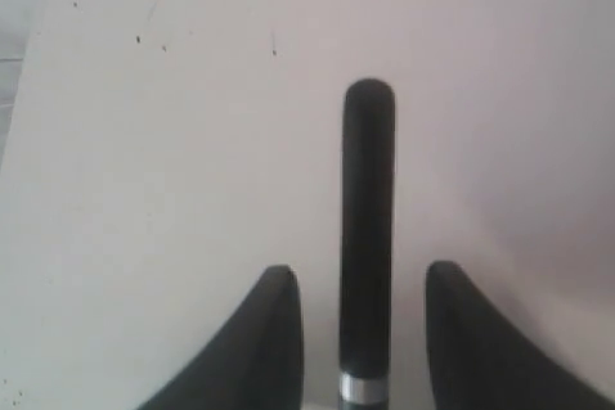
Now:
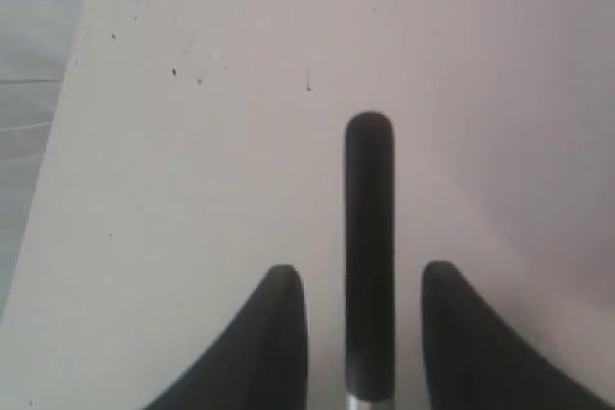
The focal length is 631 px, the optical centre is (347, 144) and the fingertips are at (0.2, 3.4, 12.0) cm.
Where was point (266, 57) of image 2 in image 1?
[233, 23]
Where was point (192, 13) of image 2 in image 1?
out of view
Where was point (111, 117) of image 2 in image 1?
[75, 91]
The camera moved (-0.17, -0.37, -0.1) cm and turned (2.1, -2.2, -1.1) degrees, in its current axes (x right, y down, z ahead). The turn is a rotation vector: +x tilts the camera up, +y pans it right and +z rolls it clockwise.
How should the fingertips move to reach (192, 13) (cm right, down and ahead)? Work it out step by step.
Match in image 1: out of view, so can't triangulate
Depth ≈ 21.9 cm
Right of the camera = (x - centre x) × depth / focal length = (192 - 347) × 21.9 / 631 = -5.4 cm
Down from the camera = (y - centre y) × depth / focal length = (13 - 144) × 21.9 / 631 = -4.5 cm
From the fingertips = (right, down, depth) - fingertips = (-5.4, -4.5, 21.9) - (0.2, 3.4, 12.0) = (-5.6, -7.9, 9.9) cm
Between the fingers? no
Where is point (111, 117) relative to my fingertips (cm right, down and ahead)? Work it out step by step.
Match in image 1: (75, 91)
Lens distortion: small
Corrected for the turn = (75, 91) rotated by (-2.1, 2.2, 1.1) degrees = (105, 110)
Parallax in y = 110 - 117 = -7 px, too small to triangulate
Depth ≈ 27.6 cm
Right of the camera = (x - centre x) × depth / focal length = (111 - 347) × 27.6 / 631 = -10.3 cm
Down from the camera = (y - centre y) × depth / focal length = (117 - 144) × 27.6 / 631 = -1.2 cm
From the fingertips = (right, down, depth) - fingertips = (-10.3, -1.2, 27.6) - (0.2, 3.4, 12.0) = (-10.5, -4.6, 15.6) cm
Between the fingers? no
